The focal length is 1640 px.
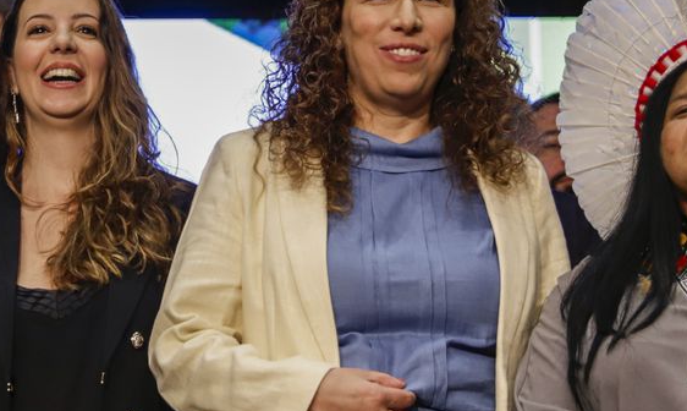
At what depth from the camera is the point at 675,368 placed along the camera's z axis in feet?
8.87

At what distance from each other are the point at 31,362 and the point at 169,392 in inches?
14.7

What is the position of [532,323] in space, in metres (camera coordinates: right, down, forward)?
(0.34, 0.21, 2.98)

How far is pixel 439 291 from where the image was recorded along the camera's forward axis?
2903mm

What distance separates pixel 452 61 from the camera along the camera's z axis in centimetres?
328

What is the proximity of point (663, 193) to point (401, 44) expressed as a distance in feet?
1.88

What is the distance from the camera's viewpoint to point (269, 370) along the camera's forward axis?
278cm

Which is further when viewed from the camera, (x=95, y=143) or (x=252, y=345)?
(x=95, y=143)

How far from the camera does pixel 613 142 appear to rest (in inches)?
121

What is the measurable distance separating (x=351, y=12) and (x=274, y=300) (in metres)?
0.61

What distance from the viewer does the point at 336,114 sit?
316 cm

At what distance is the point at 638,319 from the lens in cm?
278

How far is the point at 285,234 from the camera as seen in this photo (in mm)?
2959

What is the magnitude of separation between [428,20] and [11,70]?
0.99 meters

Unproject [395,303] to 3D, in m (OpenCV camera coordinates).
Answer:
(0.09, 0.17, 2.89)

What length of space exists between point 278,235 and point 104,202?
20.9 inches

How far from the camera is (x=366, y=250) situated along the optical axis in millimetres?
2948

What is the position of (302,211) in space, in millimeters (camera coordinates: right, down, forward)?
(-75, 10, 2987)

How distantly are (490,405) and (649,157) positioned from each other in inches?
20.6

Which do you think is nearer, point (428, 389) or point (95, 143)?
point (428, 389)
